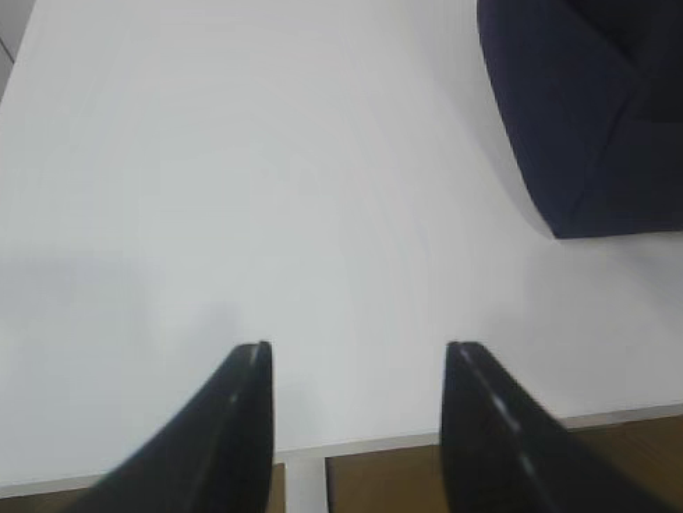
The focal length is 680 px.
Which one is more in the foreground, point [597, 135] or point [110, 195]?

point [597, 135]

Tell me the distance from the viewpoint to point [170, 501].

0.073 metres

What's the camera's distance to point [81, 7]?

0.486 metres

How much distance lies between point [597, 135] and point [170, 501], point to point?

0.267 metres

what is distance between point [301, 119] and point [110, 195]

0.119 metres

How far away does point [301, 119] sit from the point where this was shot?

0.410 metres

